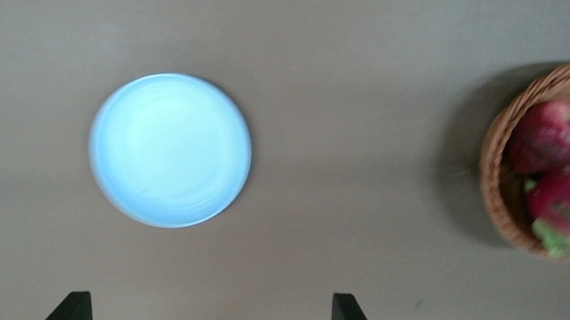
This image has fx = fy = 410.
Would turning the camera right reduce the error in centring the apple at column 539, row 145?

yes

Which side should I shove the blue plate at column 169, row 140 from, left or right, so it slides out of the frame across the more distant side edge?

left

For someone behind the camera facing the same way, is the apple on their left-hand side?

no

